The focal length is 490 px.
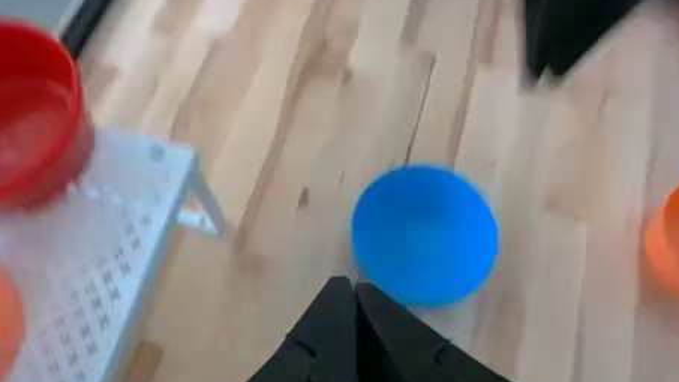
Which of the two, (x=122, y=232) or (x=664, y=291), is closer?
(x=122, y=232)

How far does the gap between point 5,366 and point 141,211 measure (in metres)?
0.111

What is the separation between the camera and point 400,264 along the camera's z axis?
1.300ft

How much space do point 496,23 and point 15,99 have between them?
1.536 ft

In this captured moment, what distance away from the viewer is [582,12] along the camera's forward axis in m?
0.243

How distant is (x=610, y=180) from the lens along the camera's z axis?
0.476 metres

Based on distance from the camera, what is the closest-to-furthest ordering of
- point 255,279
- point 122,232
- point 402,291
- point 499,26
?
1. point 122,232
2. point 402,291
3. point 255,279
4. point 499,26

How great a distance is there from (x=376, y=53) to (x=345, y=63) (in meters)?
0.036

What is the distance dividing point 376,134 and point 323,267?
0.145 m

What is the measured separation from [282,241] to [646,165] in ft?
1.176

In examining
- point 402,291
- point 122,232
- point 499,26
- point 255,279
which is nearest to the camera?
point 122,232

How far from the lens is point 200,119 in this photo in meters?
0.482

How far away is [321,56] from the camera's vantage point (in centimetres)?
52.0

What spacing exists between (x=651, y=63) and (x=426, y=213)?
0.321m

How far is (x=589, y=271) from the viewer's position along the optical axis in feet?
1.434

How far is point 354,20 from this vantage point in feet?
1.776

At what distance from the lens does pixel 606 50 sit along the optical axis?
1.767 ft

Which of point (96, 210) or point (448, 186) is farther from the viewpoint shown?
point (448, 186)

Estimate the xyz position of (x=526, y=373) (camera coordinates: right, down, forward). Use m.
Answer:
(0.154, 0.151, 0.398)

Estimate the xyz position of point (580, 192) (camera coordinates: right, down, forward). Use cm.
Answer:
(22.7, 0.2, 46.9)

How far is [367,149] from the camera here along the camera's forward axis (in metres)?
0.477

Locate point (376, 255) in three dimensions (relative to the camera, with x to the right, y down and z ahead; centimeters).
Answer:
(3.0, 5.3, 39.7)
